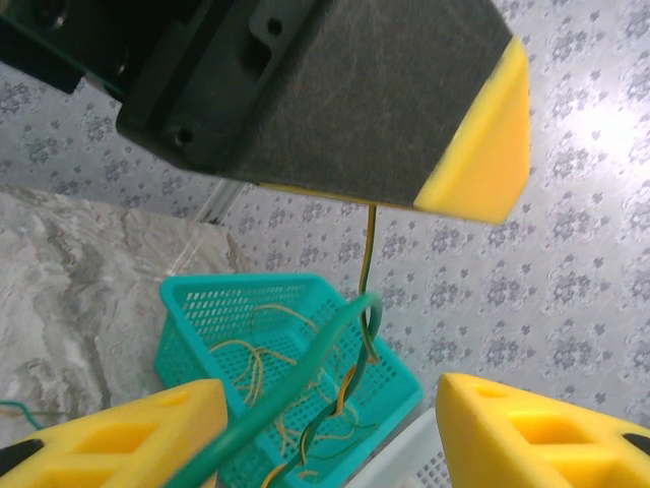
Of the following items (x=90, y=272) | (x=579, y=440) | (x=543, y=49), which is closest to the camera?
(x=579, y=440)

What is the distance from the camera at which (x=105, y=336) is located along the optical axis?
44.1 centimetres

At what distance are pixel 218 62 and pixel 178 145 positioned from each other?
1.7cm

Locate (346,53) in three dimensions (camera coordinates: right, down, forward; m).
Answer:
(0.004, -0.033, 0.068)

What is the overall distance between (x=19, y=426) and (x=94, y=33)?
1.252 ft

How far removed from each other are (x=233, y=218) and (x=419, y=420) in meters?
0.574

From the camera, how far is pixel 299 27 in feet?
0.233

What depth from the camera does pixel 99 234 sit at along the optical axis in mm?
573

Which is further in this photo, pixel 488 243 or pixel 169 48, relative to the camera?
pixel 488 243

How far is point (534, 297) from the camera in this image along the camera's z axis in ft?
1.818

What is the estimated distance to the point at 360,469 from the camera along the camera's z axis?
1.749 ft

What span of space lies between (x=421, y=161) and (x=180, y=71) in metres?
0.046

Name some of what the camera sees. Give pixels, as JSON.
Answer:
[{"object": "green cable", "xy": [270, 403]}]

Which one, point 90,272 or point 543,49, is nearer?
point 90,272

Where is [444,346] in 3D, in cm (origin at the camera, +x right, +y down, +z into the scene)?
(18.2, 15.7, 61.2)

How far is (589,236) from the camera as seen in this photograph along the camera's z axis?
528mm

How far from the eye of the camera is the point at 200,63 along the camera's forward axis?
0.074m

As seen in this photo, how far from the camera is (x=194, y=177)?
815 mm
